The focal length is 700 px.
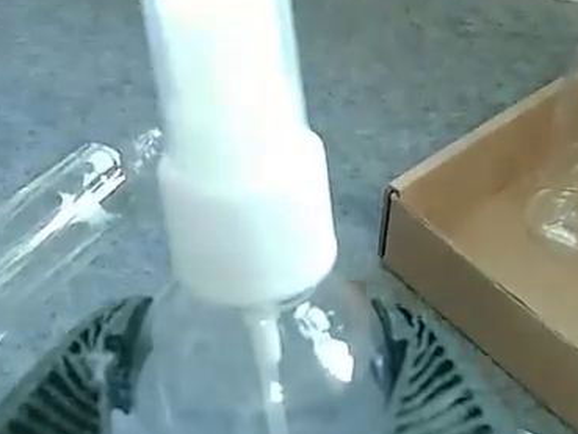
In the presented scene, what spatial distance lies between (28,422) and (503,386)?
194mm

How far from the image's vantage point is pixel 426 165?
26.4cm

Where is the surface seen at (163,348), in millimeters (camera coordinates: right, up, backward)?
(-19, -20, -109)

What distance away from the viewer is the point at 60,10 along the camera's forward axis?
0.433 meters

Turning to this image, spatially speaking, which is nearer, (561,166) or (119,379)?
(119,379)

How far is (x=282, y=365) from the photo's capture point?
4.12 inches

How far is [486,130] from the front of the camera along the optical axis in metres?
0.279

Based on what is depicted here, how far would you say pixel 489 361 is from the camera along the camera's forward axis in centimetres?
25.5

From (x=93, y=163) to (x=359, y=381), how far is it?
0.823 feet

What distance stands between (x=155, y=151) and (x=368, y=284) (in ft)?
0.414

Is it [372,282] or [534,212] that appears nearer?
[372,282]

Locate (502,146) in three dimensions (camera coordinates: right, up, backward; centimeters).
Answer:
(8.8, 2.9, -29.1)

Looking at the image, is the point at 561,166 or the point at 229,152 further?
the point at 561,166

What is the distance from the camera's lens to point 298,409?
108 millimetres

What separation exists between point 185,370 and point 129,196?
219mm

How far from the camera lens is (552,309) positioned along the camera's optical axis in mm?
269

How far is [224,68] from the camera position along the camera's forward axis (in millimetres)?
79
